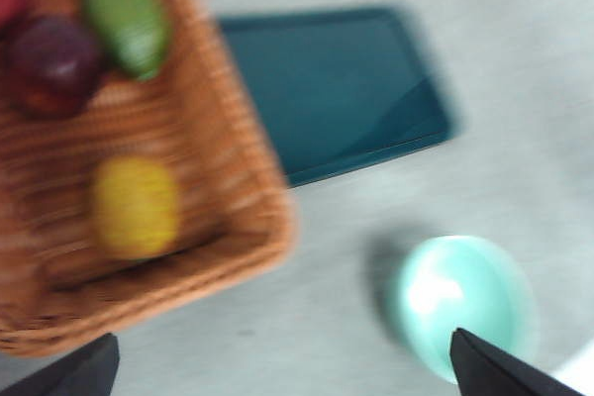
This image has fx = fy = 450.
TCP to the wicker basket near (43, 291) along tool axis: 0.149 meters
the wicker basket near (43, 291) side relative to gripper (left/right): Left
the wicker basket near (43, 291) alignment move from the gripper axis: 0.154 meters left, then 0.062 meters down
